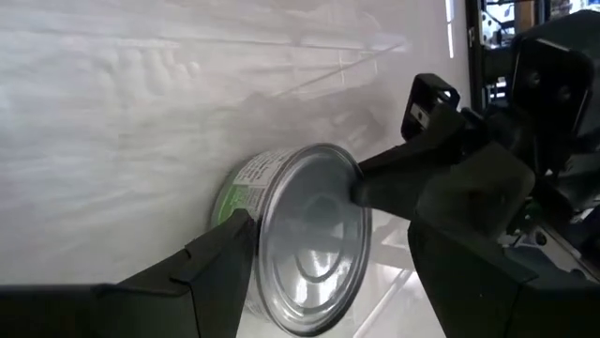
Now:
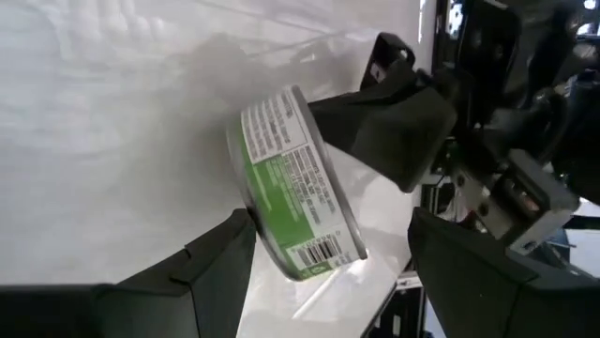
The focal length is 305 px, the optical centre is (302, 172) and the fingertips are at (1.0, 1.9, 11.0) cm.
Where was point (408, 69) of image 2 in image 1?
[453, 110]
